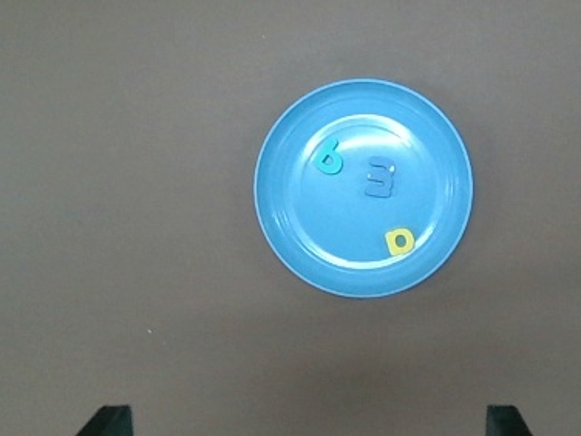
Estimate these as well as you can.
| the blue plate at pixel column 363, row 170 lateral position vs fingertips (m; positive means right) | +0.023 |
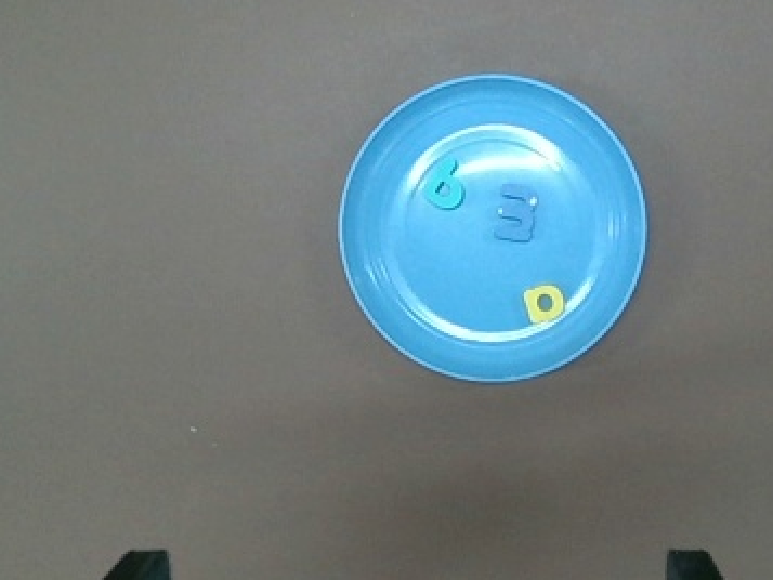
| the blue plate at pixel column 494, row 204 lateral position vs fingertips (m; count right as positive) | +0.023 |
